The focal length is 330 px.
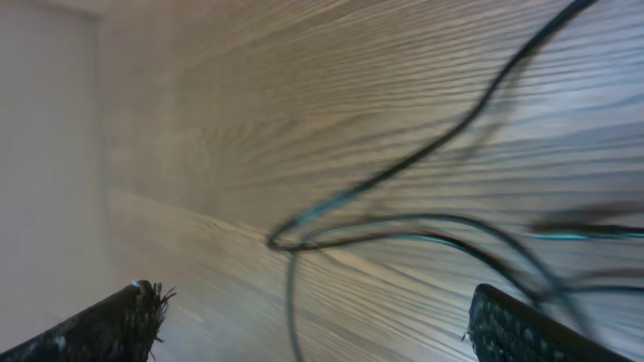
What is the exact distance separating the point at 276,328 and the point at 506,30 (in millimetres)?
351

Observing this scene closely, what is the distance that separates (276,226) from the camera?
1.165 feet

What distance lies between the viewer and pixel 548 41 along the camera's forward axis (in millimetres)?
181

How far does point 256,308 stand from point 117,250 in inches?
21.48

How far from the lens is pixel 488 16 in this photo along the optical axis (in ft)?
0.658

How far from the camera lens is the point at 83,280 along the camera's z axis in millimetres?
771

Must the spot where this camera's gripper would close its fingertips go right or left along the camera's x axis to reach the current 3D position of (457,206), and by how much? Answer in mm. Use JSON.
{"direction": "right", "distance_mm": 95}

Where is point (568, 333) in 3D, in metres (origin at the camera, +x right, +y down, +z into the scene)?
(0.050, 0.031, 0.065)

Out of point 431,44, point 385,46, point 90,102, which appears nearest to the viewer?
point 431,44

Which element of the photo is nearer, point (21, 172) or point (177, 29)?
point (177, 29)

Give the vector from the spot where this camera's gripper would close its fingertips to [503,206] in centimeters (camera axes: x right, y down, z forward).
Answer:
(11.6, -1.8, 10.8)

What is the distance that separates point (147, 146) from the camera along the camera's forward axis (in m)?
0.586

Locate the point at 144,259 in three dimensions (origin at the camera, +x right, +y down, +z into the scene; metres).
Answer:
(-0.345, 0.159, 0.642)

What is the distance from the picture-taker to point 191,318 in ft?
1.694

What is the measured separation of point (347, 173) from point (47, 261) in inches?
31.14

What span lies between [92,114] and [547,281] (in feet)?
2.959

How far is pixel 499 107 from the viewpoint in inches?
7.88

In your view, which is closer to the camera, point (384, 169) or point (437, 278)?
point (437, 278)

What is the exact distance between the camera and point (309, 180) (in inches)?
12.44

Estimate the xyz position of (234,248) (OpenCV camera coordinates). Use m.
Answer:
(-0.107, 0.088, 0.415)

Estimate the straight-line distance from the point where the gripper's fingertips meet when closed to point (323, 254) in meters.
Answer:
0.219

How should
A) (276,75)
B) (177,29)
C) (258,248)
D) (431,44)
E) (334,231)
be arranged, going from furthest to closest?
1. (177,29)
2. (258,248)
3. (276,75)
4. (334,231)
5. (431,44)

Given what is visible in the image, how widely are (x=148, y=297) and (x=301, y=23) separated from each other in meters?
0.287

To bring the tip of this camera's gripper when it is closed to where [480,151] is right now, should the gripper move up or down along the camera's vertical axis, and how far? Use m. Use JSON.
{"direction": "up", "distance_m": 0.053}

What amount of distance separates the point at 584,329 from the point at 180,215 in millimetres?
496

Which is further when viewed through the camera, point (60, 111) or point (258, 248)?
point (60, 111)

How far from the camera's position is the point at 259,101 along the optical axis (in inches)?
14.15
